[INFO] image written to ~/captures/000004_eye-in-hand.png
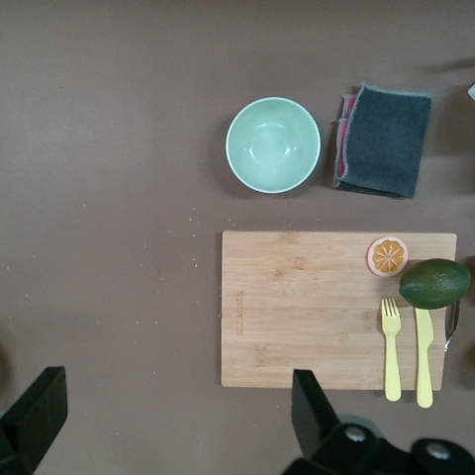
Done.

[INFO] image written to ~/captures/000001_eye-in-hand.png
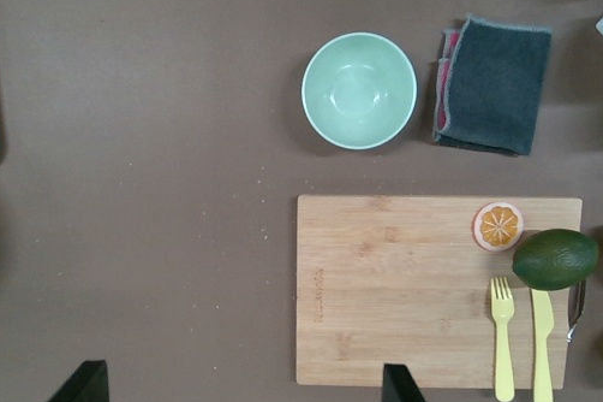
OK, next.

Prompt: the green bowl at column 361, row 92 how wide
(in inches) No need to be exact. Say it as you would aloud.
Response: five inches

